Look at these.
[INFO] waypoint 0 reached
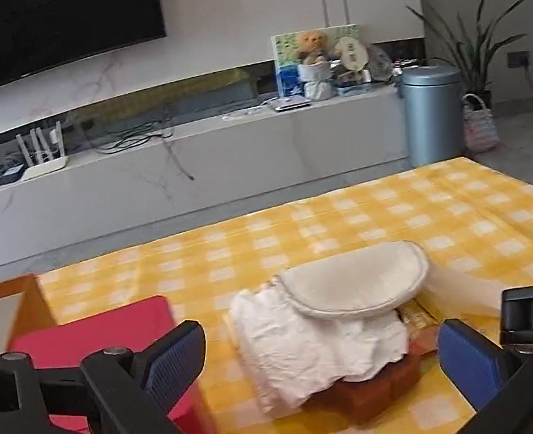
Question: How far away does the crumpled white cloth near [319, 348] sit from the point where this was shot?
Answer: 30.8 centimeters.

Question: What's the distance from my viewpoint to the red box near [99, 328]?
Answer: 27.1 centimeters.

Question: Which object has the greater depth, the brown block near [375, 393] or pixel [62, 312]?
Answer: Pixel [62, 312].

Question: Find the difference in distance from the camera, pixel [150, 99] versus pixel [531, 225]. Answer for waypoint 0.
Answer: 135.0 centimeters.

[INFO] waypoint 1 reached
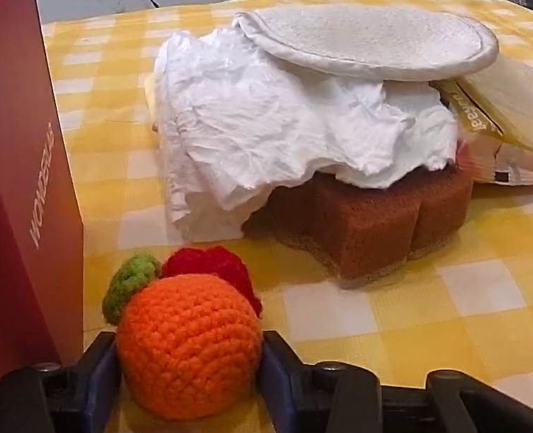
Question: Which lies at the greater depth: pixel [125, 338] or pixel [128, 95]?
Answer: Pixel [128, 95].

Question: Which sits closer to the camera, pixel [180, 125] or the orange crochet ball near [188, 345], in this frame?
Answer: The orange crochet ball near [188, 345].

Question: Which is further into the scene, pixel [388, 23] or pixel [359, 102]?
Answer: Pixel [388, 23].

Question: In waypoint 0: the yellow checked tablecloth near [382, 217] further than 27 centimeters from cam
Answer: Yes.

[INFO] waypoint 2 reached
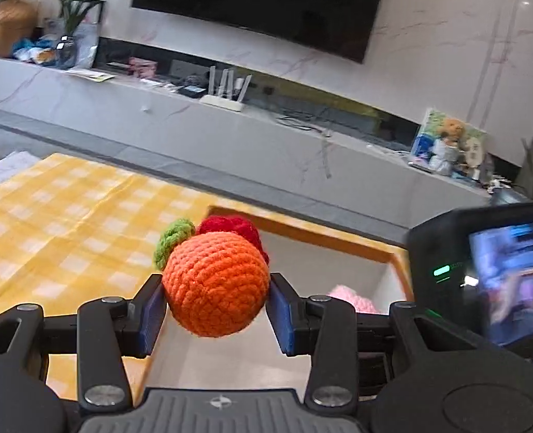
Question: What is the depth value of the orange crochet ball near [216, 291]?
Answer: 11.9 centimeters.

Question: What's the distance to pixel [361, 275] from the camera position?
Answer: 40.6 centimeters.

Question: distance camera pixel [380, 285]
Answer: 40.2 centimeters.

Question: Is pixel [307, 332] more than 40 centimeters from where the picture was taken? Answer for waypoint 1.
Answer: No.

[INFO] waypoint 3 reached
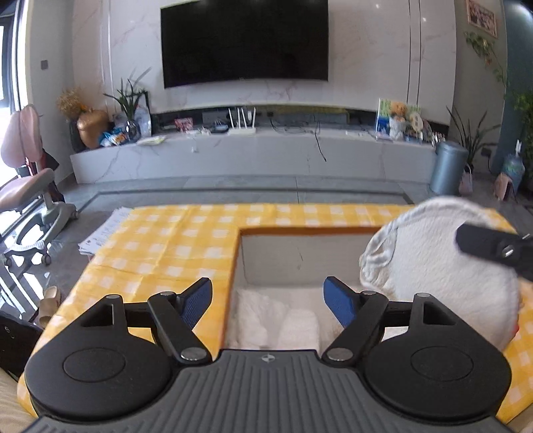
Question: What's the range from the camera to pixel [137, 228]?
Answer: 52.2 centimeters.

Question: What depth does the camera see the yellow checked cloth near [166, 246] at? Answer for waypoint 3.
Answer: 47.0 centimeters.

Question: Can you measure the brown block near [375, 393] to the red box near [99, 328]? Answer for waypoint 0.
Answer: 18.1 centimeters.

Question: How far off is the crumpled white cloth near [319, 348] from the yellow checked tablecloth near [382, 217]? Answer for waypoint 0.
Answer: 30.1 centimeters.

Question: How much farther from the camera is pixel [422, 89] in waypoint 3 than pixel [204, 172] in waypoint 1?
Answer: 128.3 centimeters.

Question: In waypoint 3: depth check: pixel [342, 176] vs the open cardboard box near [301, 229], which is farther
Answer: Pixel [342, 176].

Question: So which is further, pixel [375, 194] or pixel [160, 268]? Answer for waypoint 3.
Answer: Pixel [375, 194].

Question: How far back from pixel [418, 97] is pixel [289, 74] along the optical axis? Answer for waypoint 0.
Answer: 25.0 centimeters.

